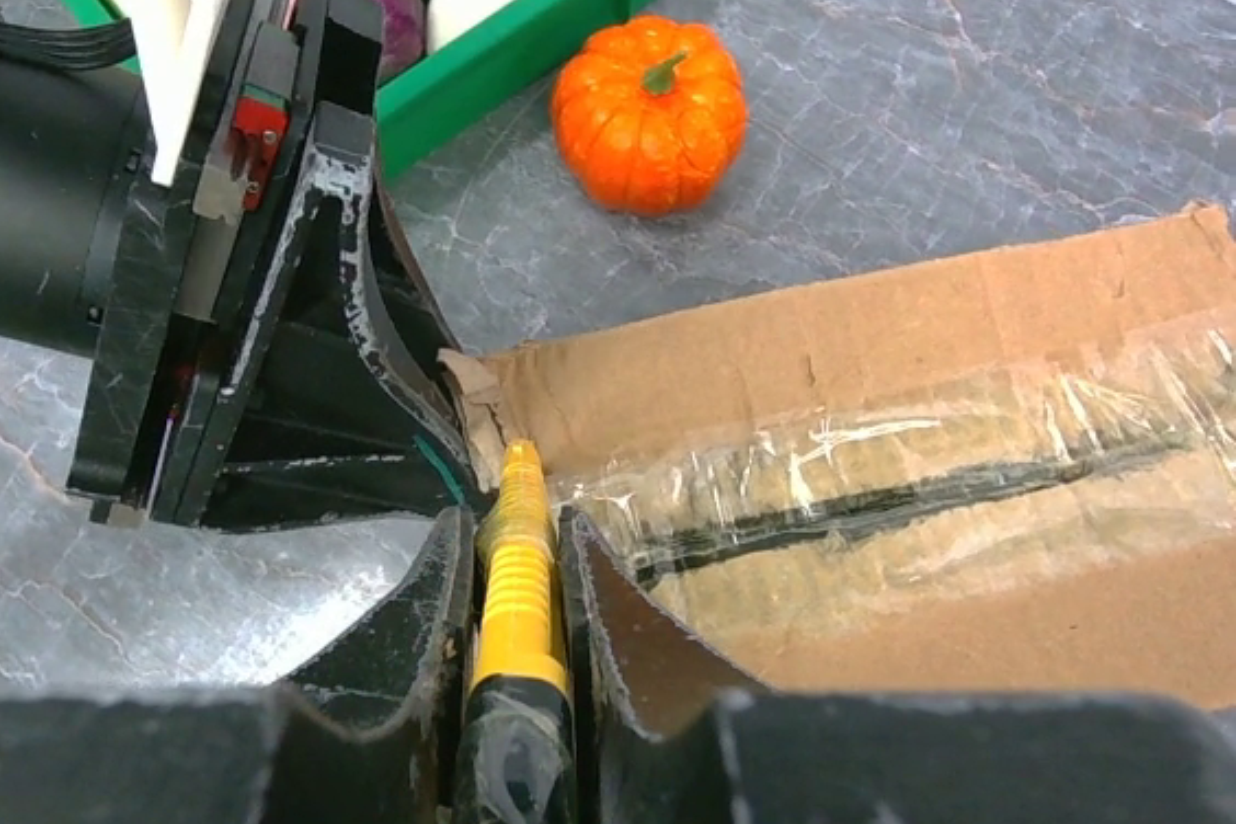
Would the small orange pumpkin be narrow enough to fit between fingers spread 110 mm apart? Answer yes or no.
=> yes
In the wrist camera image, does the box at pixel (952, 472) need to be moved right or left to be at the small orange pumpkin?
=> left
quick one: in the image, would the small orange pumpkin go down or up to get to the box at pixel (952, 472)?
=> down
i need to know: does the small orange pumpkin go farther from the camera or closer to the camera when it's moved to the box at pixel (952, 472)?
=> closer
